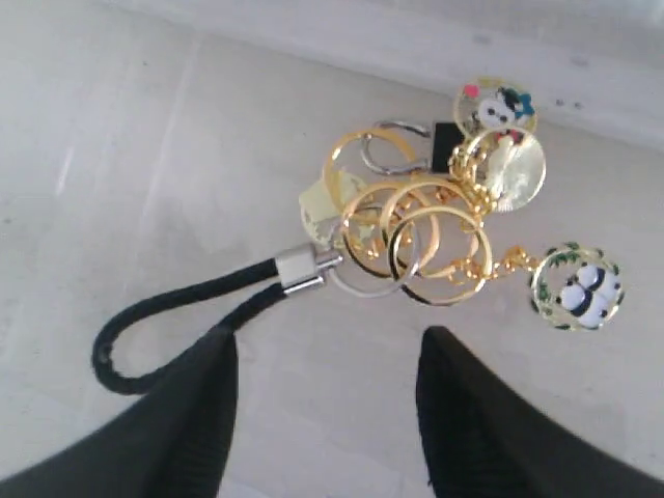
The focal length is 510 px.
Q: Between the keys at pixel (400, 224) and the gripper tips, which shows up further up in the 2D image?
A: the keys at pixel (400, 224)
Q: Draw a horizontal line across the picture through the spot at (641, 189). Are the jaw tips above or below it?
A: below
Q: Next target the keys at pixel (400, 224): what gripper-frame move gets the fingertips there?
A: right 0.9 inches, then up 0.8 inches, then forward 1.6 inches
